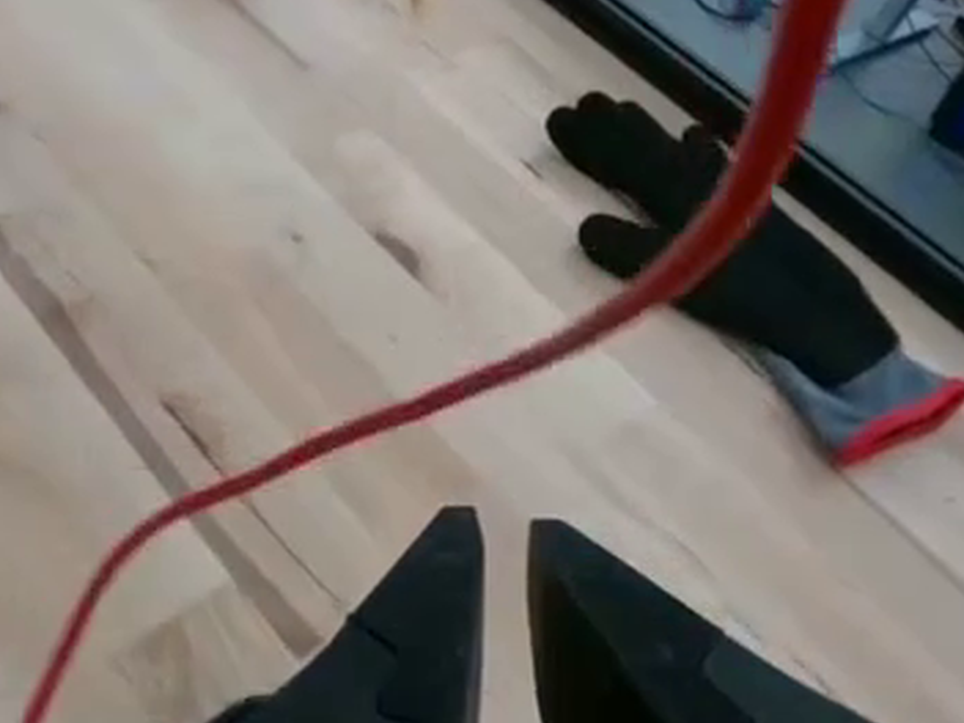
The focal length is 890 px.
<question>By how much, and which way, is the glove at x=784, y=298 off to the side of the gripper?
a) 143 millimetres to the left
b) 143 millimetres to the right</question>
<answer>b</answer>
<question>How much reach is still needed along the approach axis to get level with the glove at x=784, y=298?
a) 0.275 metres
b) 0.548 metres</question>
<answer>a</answer>
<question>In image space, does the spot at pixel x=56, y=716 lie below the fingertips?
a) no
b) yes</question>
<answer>b</answer>
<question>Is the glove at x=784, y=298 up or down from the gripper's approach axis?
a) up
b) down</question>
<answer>b</answer>
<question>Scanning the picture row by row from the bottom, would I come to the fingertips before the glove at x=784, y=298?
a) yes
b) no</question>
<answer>a</answer>
